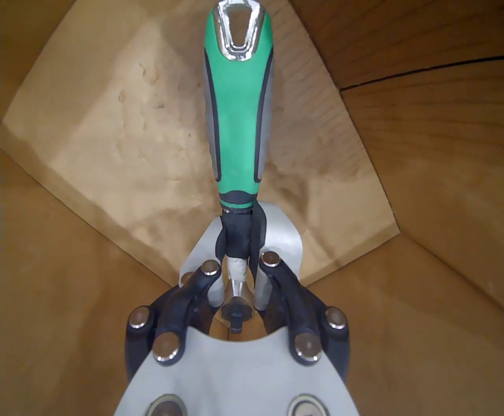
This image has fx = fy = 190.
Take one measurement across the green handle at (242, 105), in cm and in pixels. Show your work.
Real size ≈ 2.7 cm
Edges: (206, 104), (271, 106)
Size in pixels = √((271 − 206)² + (106 − 104)²) = 65 px
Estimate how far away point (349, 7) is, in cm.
7.6
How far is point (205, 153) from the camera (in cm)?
14.4
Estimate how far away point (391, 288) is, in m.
0.17
